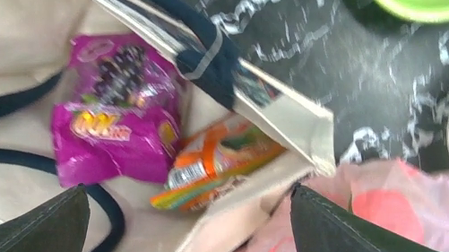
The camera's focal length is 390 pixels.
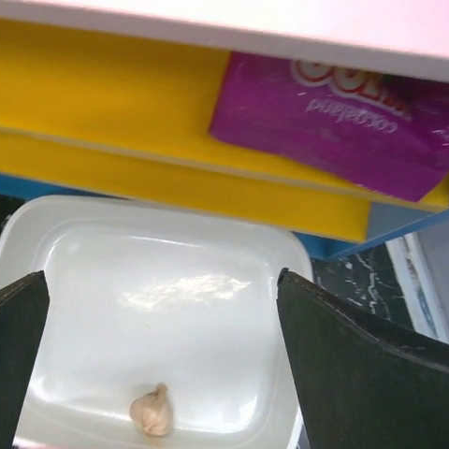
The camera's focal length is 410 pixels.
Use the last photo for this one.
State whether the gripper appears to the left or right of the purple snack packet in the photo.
left
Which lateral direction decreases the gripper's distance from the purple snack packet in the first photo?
left
